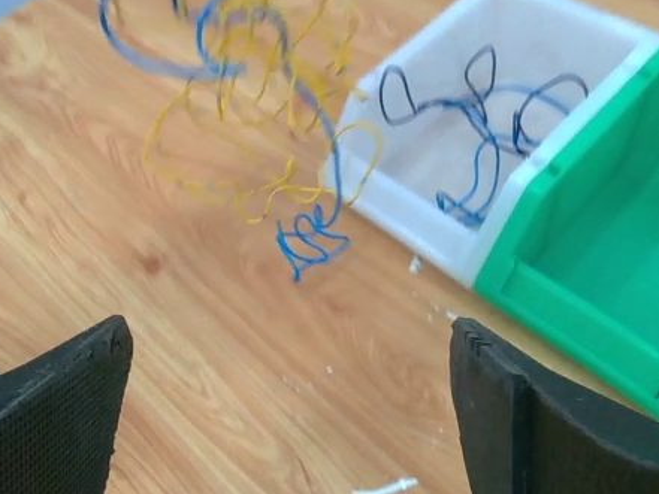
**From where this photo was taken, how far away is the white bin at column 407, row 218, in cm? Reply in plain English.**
From the lens, the white bin at column 407, row 218 is about 37.6cm away.

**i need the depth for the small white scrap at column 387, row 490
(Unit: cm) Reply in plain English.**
Looking through the camera, the small white scrap at column 387, row 490 is about 33.0cm away.

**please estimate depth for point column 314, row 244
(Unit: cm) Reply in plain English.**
In camera coordinates, point column 314, row 244 has a depth of 42.1cm.

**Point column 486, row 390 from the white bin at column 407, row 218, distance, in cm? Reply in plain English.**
The actual distance between point column 486, row 390 and the white bin at column 407, row 218 is close to 26.3cm.

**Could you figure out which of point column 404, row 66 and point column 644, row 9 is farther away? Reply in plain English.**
Of point column 404, row 66 and point column 644, row 9, the one sitting further away is point column 644, row 9.

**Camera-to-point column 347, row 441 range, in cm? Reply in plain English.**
The depth of point column 347, row 441 is 34.7cm.

